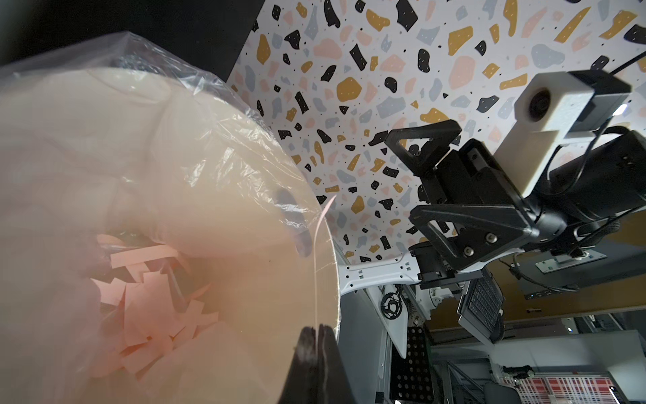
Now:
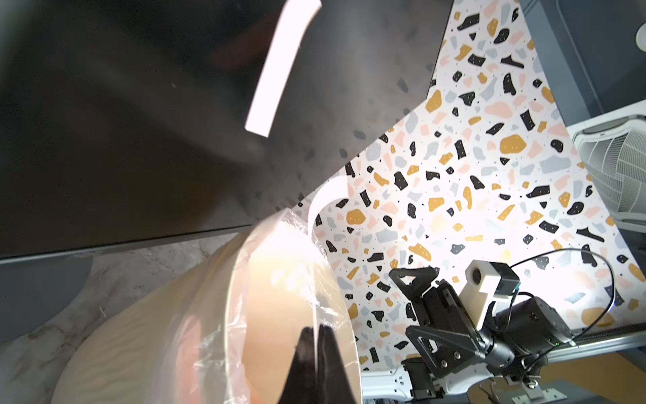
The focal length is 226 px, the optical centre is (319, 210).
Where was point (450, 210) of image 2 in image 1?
[481, 45]
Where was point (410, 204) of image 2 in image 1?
[421, 51]
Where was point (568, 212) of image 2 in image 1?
out of view
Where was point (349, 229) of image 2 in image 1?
[343, 109]
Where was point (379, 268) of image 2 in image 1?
[383, 151]
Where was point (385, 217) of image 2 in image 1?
[387, 80]
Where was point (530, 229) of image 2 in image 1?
[607, 45]
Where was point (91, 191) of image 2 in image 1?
out of view
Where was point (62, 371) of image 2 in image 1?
out of view
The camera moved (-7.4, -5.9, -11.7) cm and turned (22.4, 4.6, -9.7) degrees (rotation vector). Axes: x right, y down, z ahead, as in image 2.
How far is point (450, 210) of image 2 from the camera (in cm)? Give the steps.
Same point in image 1: (481, 45)
Lens distortion: small, but non-square pixels can throw off triangulation
Depth ≈ 72.2 cm
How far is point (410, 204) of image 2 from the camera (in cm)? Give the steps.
Same point in image 1: (421, 51)
Lens distortion: small, but non-square pixels can throw off triangulation
Depth ≈ 75.5 cm
